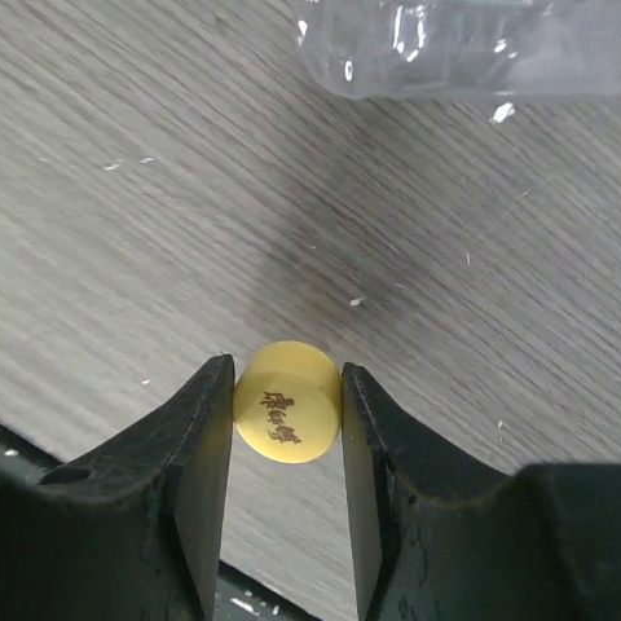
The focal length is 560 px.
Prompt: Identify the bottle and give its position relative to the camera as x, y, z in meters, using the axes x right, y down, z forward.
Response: (0.020, -0.061, 0.129)

